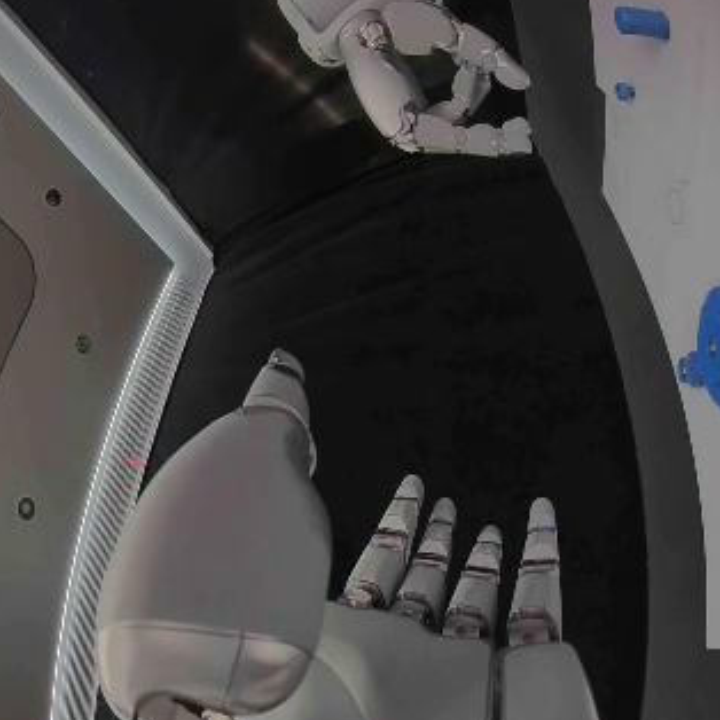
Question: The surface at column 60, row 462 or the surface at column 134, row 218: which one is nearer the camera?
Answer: the surface at column 60, row 462

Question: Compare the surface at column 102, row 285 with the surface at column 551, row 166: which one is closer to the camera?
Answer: the surface at column 551, row 166

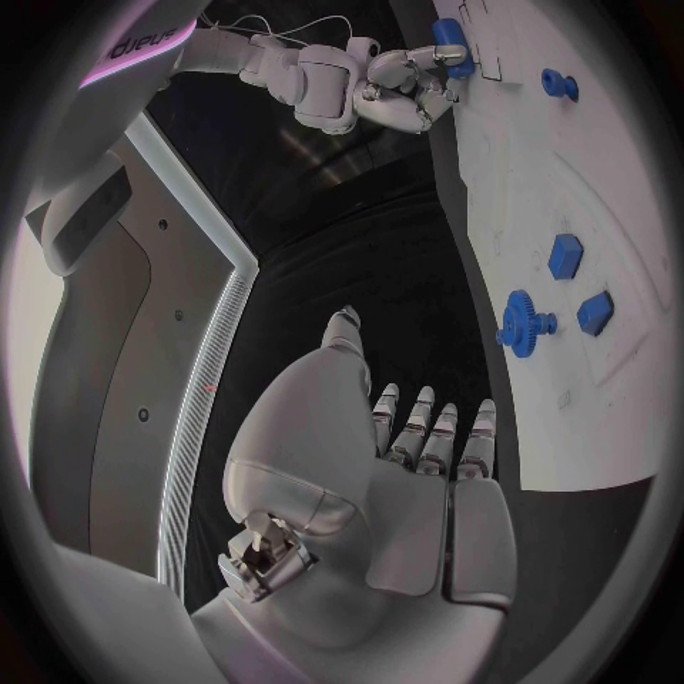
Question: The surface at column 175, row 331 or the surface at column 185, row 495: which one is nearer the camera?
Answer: the surface at column 185, row 495

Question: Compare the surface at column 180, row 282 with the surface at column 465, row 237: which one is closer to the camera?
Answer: the surface at column 465, row 237

